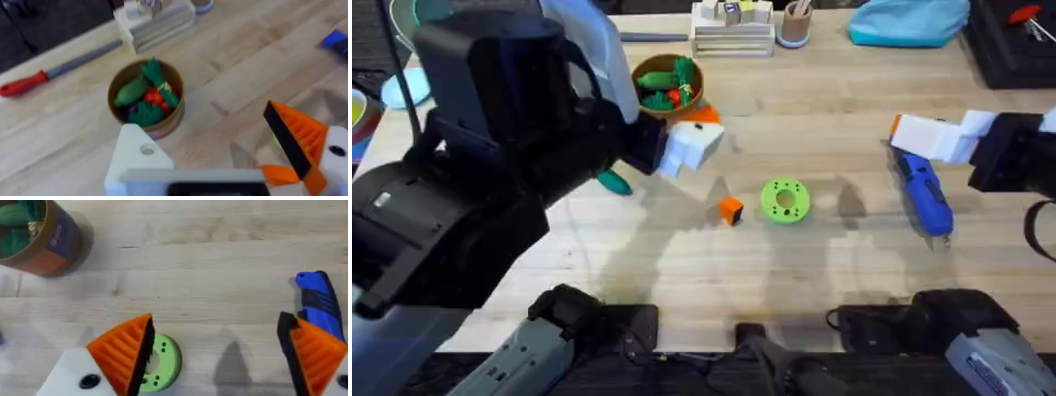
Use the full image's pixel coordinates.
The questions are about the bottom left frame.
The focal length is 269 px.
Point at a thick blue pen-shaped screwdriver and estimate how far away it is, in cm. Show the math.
Pixel: (319, 301)
Opposite edges: (300, 310), (337, 304)
Span in pixels = sqrt((337 - 300)^2 + (310 - 304)^2) = 37 px
Real span: about 4.7 cm
Distance from the camera = focal length * real span / span in pixels = 269 * 4.7 / 37 = 34.2 cm
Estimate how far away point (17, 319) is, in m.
0.485
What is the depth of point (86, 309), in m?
0.462
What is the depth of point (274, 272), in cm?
41.2
